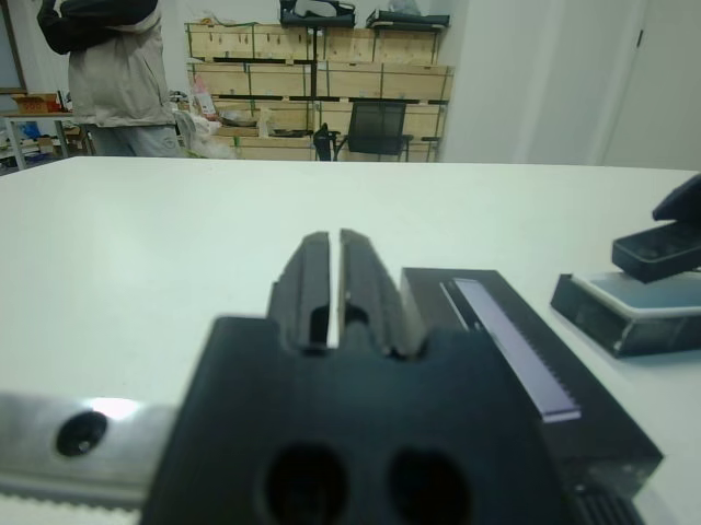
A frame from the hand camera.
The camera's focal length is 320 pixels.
Prompt: Given pixel (598, 413) and pixel (447, 299), return the one farther from the camera.
Response: pixel (447, 299)

Prompt: Given pixel (490, 305) and pixel (587, 389), return the one farther from the camera.
Response: pixel (490, 305)

Prompt: What distance separates pixel (563, 363) from the camera? No need to be exact.
Response: 0.10 m

Prompt: How distant is pixel (598, 413) from pixel (490, 305)? No need to be exact.
Response: 0.05 m

Prompt: How far would I have to move to get from pixel (447, 299) to pixel (587, 389) in a straight line? No need to be exact.
Response: 0.05 m

